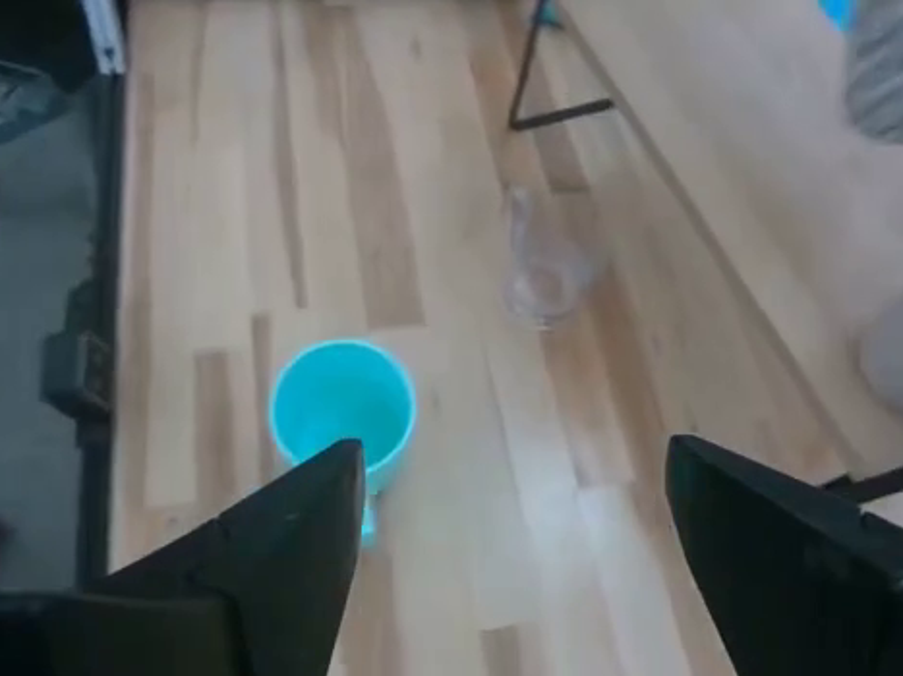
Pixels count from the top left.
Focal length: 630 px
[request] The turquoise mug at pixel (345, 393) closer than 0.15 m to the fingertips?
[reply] nope
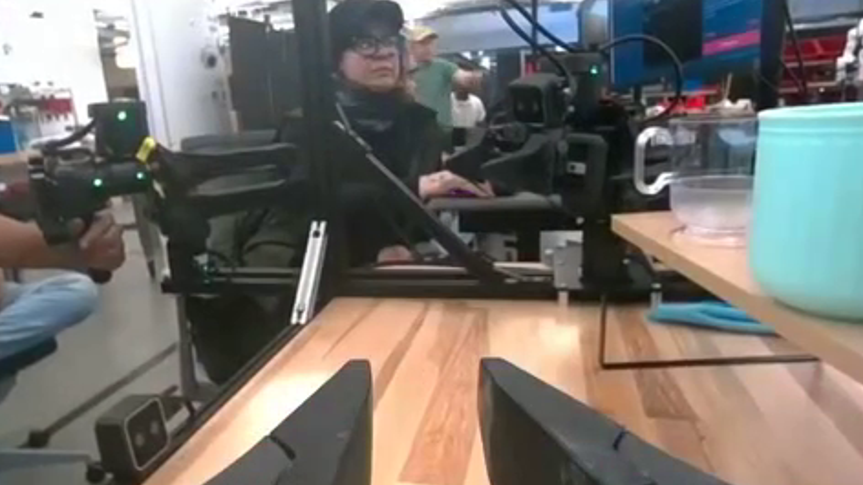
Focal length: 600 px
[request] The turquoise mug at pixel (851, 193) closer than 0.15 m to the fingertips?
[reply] nope
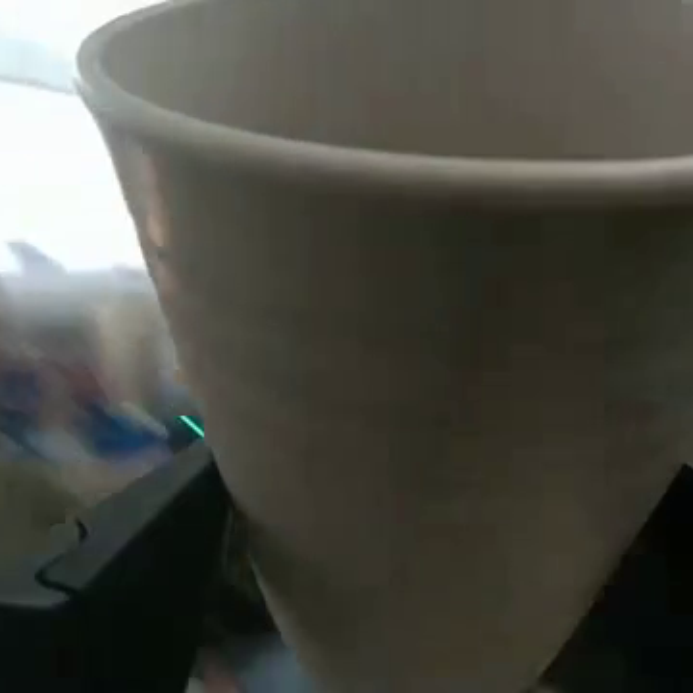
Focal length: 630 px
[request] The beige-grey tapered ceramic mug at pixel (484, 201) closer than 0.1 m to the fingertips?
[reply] yep
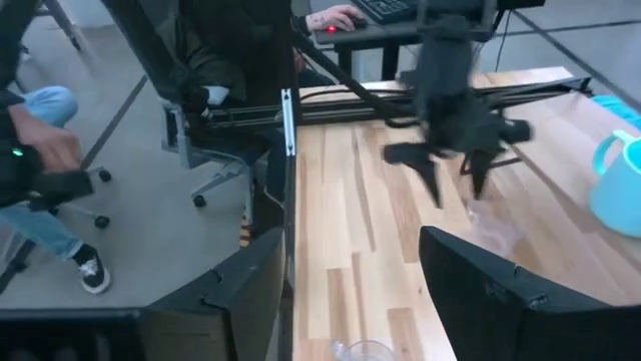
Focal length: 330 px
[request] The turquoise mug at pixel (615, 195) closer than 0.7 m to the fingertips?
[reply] yep
